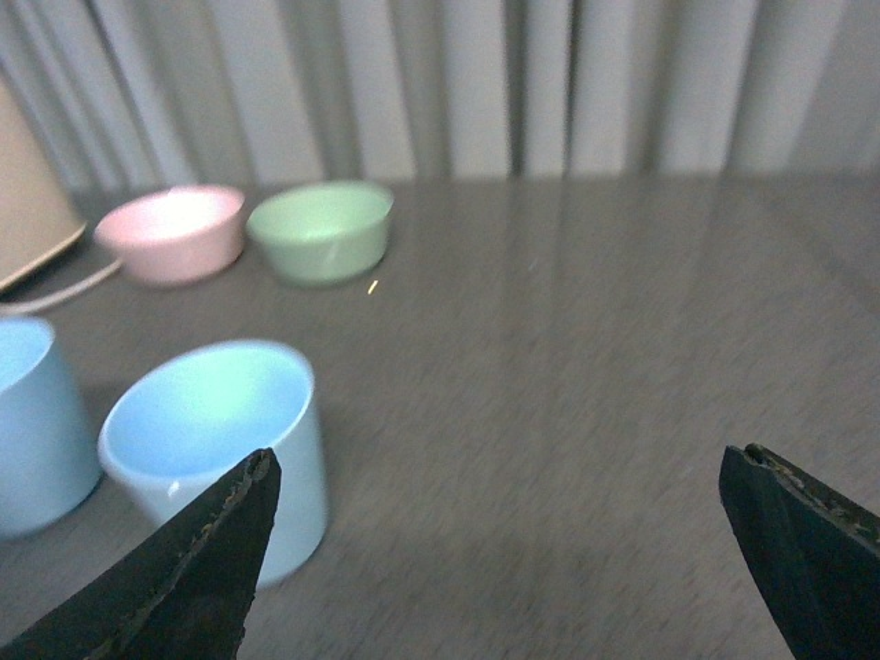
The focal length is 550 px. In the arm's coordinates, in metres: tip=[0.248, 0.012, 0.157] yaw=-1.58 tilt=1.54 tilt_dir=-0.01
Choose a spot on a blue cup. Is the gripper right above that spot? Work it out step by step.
Blue cup: pixel (50, 466)
Spot straight below the gripper: below the image
Gap right in the image ≈ -0.207 m
Gap up in the image ≈ 0.118 m
Image right, in the arm's axes = (cos(yaw), sin(yaw)) = (cos(-1.58), sin(-1.58)) = (-0.009, -1.000)
Image up, in the arm's axes = (-sin(yaw), cos(yaw)) = (1.000, -0.009)
Move = gap right · image right + gap up · image up = -0.207 · (-0.009, -1.000) + 0.118 · (1.000, -0.009) = (0.120, 0.206) m
Target = tip + move = (0.248, 0.012) + (0.120, 0.206) = (0.368, 0.218) m
Length of the move = √(0.120² + 0.206²) = 0.238 m
Lined up (within 0.02 m)? 0.238 ≥ 0.02, so no
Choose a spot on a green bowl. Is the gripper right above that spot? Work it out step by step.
Green bowl: pixel (327, 253)
Spot straight below the gripper: below the image
Gap right in the image ≈ -0.104 m
Gap up in the image ≈ 0.331 m
Image right, in the arm's axes = (cos(yaw), sin(yaw)) = (cos(-1.58), sin(-1.58)) = (-0.009, -1.000)
Image up, in the arm's axes = (-sin(yaw), cos(yaw)) = (1.000, -0.009)
Move = gap right · image right + gap up · image up = -0.104 · (-0.009, -1.000) + 0.331 · (1.000, -0.009) = (0.332, 0.101) m
Target = tip + move = (0.248, 0.012) + (0.332, 0.101) = (0.580, 0.113) m
Length of the move = √(0.332² + 0.101²) = 0.347 m
Lined up (within 0.02 m)? 0.347 ≥ 0.02, so no
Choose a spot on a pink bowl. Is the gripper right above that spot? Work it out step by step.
Pink bowl: pixel (200, 241)
Spot straight below the gripper: below the image
Gap right in the image ≈ -0.216 m
Gap up in the image ≈ 0.356 m
Image right, in the arm's axes = (cos(yaw), sin(yaw)) = (cos(-1.58), sin(-1.58)) = (-0.009, -1.000)
Image up, in the arm's axes = (-sin(yaw), cos(yaw)) = (1.000, -0.009)
Move = gap right · image right + gap up · image up = -0.216 · (-0.009, -1.000) + 0.356 · (1.000, -0.009) = (0.358, 0.213) m
Target = tip + move = (0.248, 0.012) + (0.358, 0.213) = (0.606, 0.225) m
Length of the move = √(0.358² + 0.213²) = 0.417 m
Lined up (within 0.02 m)? 0.417 ≥ 0.02, so no
